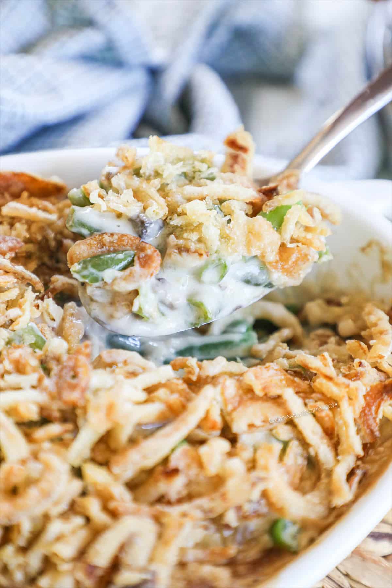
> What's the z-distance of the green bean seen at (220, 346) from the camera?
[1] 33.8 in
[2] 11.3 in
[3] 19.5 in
[2] 11.3 in
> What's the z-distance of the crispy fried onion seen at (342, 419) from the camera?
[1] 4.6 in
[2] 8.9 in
[2] 8.9 in
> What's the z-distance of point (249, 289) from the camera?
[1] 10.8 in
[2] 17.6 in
[1] 10.8 in
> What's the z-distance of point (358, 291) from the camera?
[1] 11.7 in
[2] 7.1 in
[1] 11.7 in
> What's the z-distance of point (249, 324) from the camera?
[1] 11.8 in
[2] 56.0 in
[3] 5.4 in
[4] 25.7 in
[1] 11.8 in
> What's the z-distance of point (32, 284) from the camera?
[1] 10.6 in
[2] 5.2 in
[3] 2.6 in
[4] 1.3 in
[1] 10.6 in
